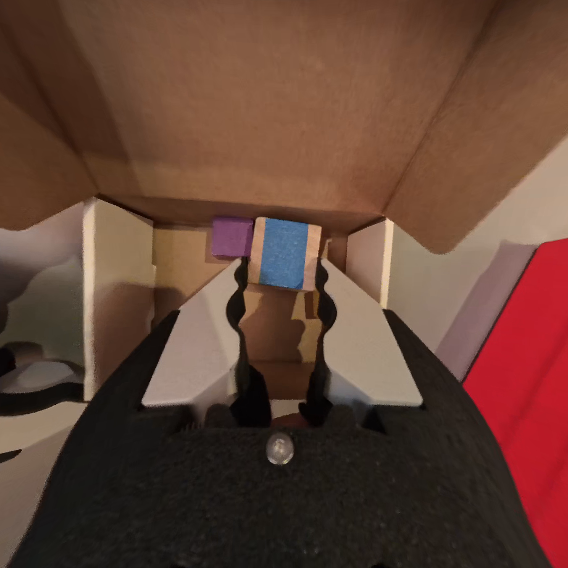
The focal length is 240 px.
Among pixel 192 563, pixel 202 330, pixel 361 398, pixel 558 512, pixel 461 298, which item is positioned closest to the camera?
pixel 192 563

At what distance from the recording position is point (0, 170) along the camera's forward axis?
72 mm

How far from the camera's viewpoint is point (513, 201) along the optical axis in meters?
0.20

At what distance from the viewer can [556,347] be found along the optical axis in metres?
0.15

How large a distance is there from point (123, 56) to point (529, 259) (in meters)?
0.30

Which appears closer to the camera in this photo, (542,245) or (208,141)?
(208,141)

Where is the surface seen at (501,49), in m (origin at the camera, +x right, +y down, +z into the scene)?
(0.061, -0.066, 0.067)

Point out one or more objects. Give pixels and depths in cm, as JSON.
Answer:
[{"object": "purple cube", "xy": [232, 236], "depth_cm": 14.9}, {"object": "blue-taped cube", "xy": [284, 249], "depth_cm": 13.4}]

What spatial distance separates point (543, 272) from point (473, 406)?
20.2 cm

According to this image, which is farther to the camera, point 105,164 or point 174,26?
point 105,164

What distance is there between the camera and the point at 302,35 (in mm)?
71

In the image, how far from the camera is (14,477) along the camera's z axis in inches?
6.48

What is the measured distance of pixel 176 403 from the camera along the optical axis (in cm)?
6.2

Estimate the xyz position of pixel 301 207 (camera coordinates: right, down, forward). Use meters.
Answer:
(0.009, -0.040, 0.126)

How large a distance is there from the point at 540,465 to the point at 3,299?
339 millimetres

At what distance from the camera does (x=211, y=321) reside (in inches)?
3.43

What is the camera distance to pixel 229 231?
0.488 ft

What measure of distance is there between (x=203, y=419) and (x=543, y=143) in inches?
4.50
